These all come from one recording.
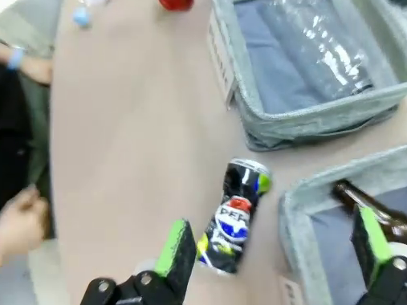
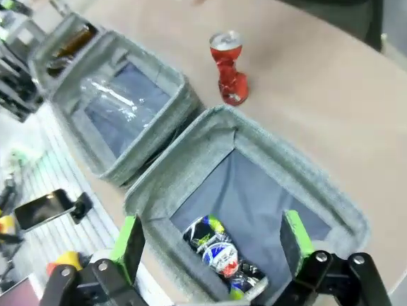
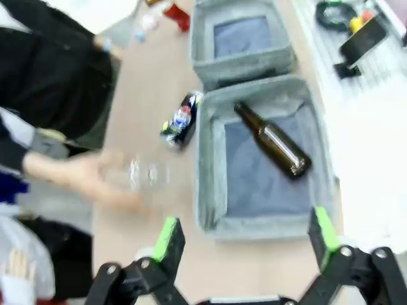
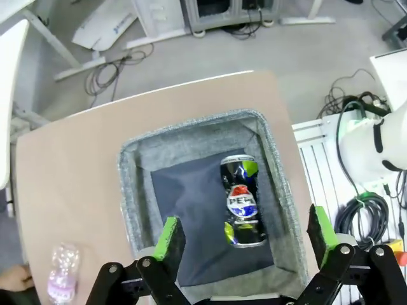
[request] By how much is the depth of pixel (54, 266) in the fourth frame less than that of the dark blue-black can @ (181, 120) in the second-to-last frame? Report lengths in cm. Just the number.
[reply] 15.0
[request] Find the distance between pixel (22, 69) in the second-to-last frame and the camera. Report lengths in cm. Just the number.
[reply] 45.7
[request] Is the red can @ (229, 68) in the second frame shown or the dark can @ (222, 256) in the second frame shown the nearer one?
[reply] dark can
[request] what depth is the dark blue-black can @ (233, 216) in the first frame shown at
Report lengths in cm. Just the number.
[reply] 31.1
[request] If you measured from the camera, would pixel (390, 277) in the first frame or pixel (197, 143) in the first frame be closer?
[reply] pixel (390, 277) in the first frame
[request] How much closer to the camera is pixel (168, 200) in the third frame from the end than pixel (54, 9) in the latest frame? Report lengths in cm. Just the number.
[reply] 94.9
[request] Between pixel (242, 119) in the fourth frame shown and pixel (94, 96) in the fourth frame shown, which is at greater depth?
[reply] pixel (94, 96) in the fourth frame shown
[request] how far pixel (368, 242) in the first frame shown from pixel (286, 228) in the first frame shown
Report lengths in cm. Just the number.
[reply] 17.8
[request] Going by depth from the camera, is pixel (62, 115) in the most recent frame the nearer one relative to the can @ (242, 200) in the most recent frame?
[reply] Nope
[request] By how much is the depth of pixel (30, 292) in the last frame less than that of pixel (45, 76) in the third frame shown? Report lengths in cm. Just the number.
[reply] 18.4
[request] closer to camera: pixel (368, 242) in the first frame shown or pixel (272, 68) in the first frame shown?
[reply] pixel (368, 242) in the first frame shown
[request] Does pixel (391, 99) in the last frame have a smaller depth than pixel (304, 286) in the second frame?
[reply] Nope
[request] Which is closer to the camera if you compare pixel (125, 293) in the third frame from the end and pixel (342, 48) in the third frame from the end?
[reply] pixel (125, 293) in the third frame from the end
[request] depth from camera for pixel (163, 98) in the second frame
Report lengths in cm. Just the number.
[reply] 49.4
